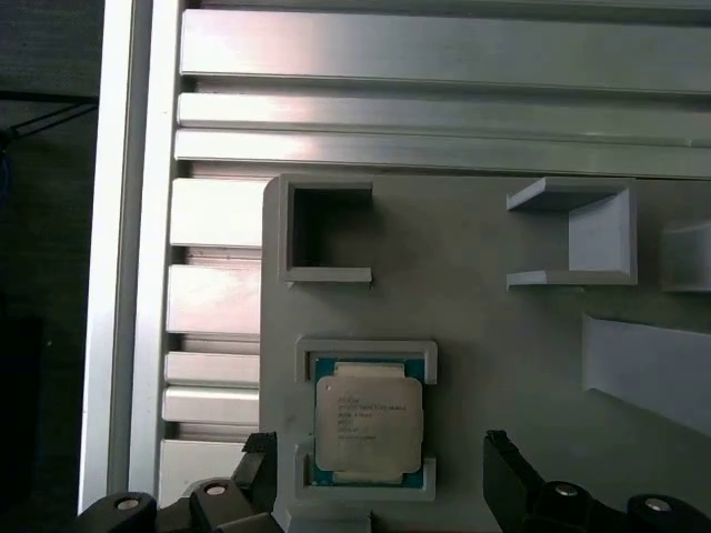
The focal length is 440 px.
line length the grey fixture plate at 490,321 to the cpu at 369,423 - 6.8 cm.
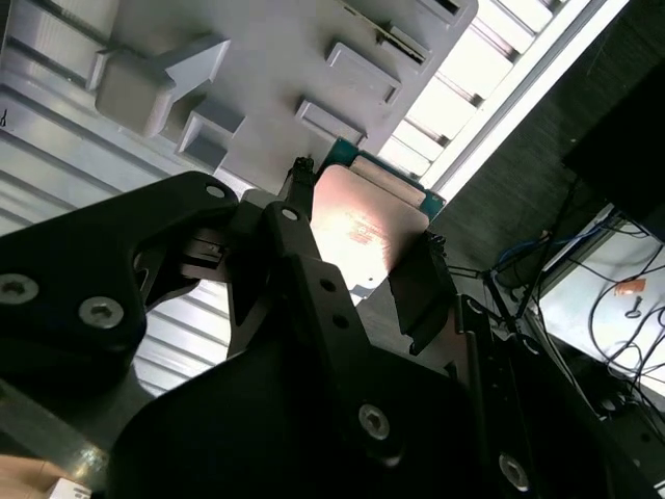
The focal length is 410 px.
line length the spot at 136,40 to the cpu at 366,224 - 26.3 cm.
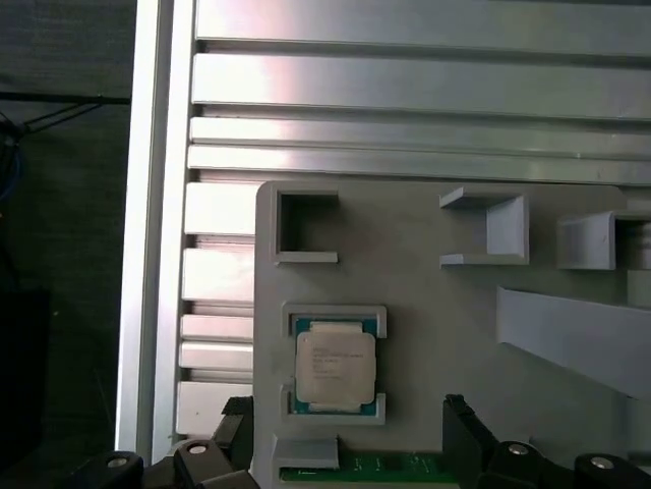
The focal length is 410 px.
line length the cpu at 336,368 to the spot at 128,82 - 118.7 cm.
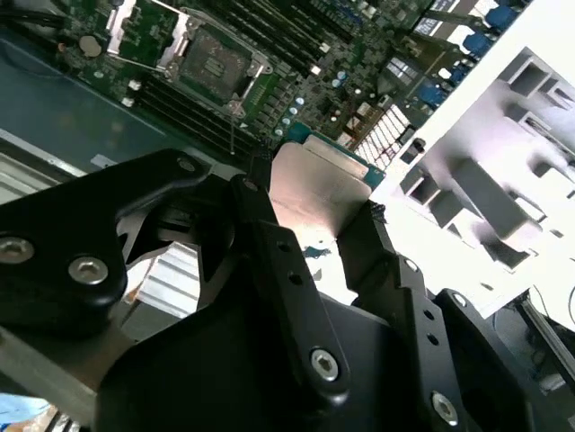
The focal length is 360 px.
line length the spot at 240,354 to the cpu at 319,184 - 9.3 cm.
